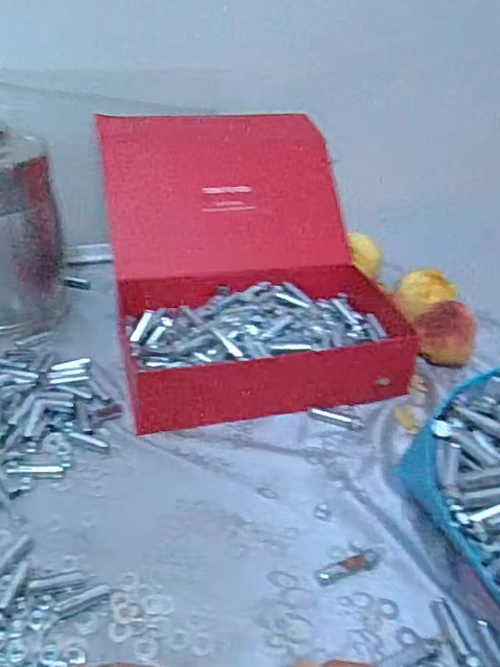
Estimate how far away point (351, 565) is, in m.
0.469
